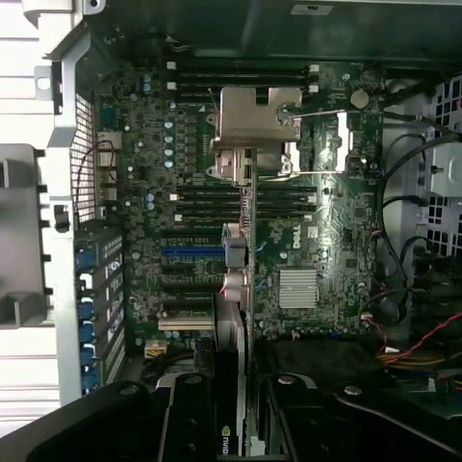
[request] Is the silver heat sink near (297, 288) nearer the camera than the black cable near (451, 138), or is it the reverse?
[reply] the black cable
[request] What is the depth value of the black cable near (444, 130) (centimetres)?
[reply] 40 cm
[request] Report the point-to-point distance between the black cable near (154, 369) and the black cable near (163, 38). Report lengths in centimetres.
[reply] 32 cm
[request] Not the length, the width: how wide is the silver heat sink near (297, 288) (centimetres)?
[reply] 4 cm
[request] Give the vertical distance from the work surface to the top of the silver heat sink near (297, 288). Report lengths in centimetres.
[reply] 2 cm
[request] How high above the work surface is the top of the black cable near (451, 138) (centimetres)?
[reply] 9 cm
